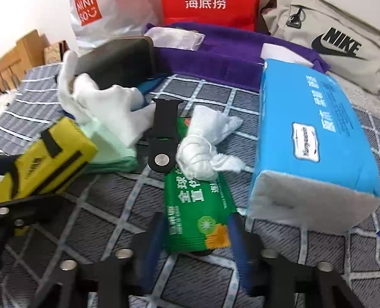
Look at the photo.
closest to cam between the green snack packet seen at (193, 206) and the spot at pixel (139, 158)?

the green snack packet seen at (193, 206)

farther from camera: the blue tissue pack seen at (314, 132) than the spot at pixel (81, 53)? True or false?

false

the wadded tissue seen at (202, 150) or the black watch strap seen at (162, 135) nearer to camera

the wadded tissue

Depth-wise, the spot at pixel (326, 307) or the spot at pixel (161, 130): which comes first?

the spot at pixel (326, 307)

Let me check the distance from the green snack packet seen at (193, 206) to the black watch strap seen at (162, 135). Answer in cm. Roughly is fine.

6cm

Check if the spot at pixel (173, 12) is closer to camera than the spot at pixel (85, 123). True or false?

false

